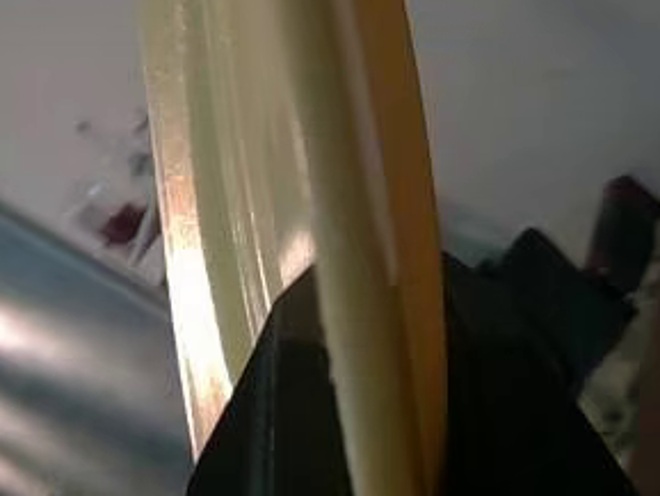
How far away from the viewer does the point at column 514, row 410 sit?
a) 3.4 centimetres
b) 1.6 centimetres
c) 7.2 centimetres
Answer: c
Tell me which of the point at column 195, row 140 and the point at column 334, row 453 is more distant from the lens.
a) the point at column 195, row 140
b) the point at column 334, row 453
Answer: a
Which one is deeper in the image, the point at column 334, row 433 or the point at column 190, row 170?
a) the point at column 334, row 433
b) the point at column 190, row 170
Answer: b
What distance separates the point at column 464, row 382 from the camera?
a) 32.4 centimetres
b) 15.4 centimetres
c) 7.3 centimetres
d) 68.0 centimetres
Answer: c
